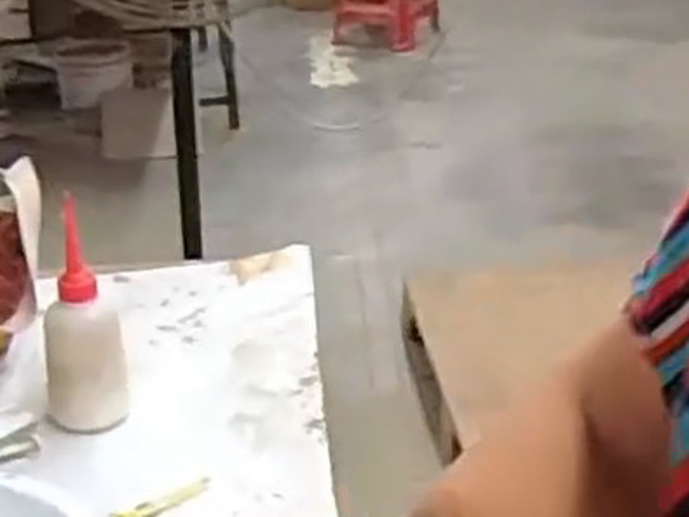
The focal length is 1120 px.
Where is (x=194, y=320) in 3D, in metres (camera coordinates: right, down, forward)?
(-0.137, 0.057, 1.006)

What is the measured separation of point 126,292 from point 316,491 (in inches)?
15.96

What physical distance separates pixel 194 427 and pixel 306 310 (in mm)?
176

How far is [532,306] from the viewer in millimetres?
1924

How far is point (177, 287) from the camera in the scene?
1.066 meters

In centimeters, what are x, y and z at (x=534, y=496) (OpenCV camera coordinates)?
(4.8, 6.2, 29.5)

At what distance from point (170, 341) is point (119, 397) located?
0.494ft

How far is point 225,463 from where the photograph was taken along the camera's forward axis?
79.7 cm

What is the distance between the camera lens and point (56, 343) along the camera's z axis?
0.816 metres

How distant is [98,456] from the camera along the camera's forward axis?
31.47 inches

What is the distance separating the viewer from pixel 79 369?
2.677 ft

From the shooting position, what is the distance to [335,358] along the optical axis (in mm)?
2439

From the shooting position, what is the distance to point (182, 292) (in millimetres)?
1060

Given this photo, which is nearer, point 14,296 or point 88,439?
point 88,439

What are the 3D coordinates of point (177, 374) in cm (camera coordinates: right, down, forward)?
(-14.2, 9.8, 92.7)

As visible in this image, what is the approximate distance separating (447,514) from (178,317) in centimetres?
73.7

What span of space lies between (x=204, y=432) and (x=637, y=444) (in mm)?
585

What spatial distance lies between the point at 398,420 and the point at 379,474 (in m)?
0.143

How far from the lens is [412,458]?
193.3cm
